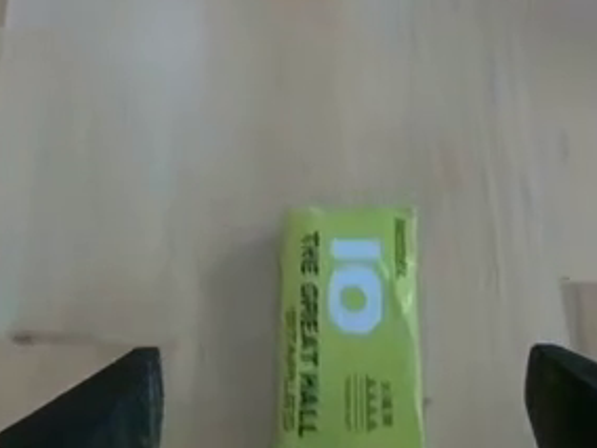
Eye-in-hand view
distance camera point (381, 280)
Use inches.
5.4 in.

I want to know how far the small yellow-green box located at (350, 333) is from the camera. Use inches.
5.2 in.

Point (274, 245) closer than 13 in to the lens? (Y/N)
Y.

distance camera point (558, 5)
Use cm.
18.4 cm.

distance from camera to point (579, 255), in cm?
15.9 cm.

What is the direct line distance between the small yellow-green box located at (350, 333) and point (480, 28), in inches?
3.6 in.

